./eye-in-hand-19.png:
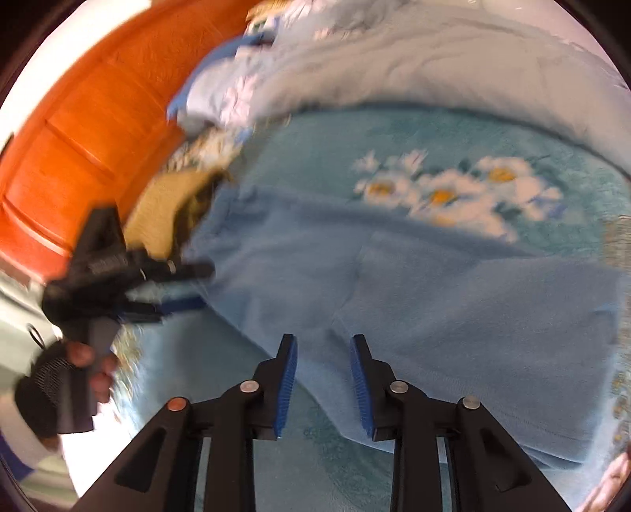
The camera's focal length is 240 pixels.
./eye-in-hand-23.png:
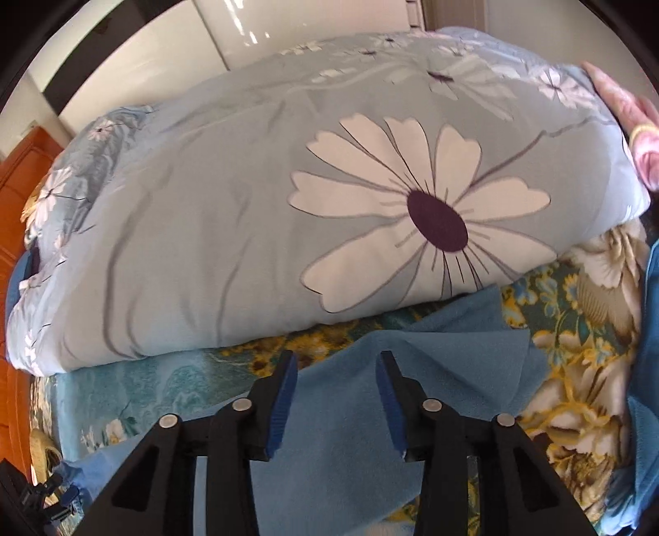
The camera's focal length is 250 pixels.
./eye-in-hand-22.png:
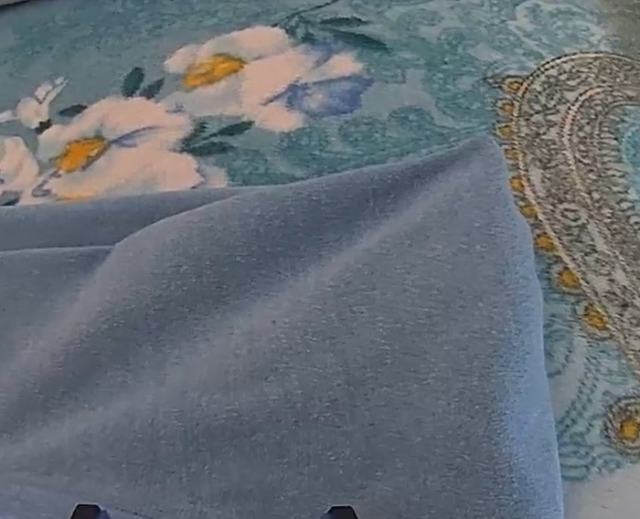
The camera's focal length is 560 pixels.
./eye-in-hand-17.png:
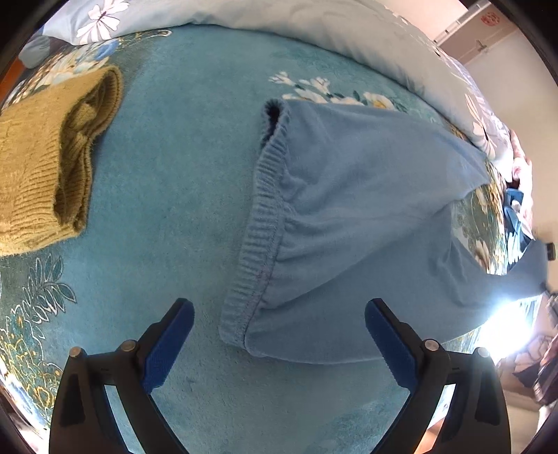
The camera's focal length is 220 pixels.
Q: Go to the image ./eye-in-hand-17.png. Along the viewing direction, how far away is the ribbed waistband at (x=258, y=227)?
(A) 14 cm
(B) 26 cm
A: A
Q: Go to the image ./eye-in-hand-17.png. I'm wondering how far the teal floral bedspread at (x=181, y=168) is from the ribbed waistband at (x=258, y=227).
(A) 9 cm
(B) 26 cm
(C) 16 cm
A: A
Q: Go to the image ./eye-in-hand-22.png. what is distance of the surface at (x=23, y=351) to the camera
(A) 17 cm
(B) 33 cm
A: A
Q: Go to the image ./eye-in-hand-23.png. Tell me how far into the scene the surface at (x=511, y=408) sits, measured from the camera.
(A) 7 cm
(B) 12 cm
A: B
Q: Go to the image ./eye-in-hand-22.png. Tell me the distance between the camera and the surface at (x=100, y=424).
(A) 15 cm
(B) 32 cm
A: A
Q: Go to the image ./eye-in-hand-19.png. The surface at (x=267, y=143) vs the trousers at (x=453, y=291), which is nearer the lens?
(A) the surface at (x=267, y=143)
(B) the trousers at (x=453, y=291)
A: B
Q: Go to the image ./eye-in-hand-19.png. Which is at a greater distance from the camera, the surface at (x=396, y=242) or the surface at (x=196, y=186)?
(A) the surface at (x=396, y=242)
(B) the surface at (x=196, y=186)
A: B
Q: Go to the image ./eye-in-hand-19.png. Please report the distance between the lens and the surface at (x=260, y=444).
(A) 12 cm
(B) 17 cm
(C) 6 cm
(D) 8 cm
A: B
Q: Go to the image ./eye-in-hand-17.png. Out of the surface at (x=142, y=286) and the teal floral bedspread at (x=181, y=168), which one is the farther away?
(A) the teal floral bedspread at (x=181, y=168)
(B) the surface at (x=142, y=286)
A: A
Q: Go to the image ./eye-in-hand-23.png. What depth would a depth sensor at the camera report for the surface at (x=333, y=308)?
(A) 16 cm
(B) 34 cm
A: A
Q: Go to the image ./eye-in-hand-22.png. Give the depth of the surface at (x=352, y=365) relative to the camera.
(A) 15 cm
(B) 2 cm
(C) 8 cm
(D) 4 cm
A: A
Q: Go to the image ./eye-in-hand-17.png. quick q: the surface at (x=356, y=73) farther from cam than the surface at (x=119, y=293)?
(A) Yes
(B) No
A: A
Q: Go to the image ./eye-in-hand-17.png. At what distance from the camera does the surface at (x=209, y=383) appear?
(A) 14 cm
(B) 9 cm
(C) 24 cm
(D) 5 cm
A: A
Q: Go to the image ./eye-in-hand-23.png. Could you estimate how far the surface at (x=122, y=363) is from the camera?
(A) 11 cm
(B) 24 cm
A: B
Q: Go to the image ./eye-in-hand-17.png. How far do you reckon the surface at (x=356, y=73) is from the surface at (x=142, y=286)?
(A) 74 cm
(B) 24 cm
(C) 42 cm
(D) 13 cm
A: C
